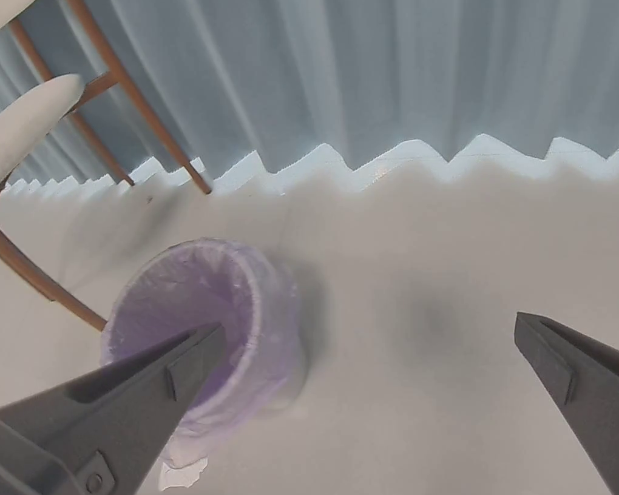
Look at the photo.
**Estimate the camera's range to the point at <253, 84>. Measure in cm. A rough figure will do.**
58 centimeters

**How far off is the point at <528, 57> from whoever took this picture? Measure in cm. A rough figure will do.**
41 centimeters

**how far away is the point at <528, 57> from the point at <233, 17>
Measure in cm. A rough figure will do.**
56 centimeters

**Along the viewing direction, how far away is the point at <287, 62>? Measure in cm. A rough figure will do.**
58 centimeters

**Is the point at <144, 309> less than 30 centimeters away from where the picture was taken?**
No

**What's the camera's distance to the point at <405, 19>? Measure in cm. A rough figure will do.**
45 centimeters

